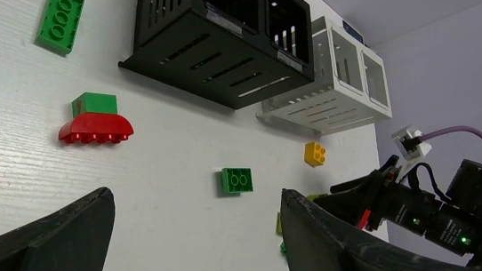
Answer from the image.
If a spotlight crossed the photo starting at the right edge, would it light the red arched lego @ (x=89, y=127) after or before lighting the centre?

after

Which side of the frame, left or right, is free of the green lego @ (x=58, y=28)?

right

